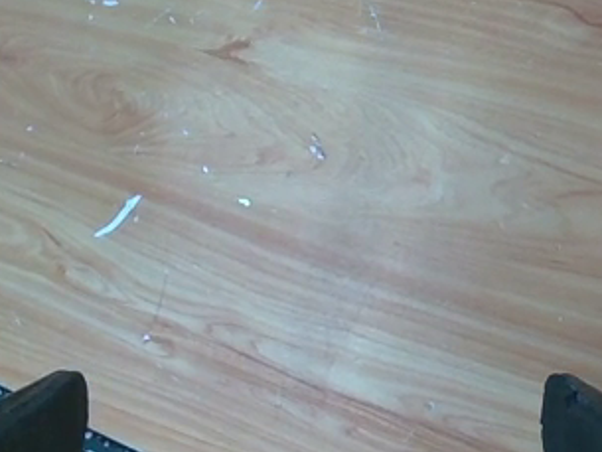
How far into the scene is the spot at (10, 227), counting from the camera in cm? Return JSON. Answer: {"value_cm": 42.2}
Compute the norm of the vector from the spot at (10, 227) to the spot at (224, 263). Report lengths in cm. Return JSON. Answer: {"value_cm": 13.2}
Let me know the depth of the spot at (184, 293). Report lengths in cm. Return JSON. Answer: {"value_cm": 37.7}
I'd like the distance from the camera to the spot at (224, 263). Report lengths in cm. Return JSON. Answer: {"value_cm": 36.8}
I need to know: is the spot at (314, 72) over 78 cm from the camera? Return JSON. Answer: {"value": false}
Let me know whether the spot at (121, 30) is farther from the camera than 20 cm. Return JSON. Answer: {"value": true}
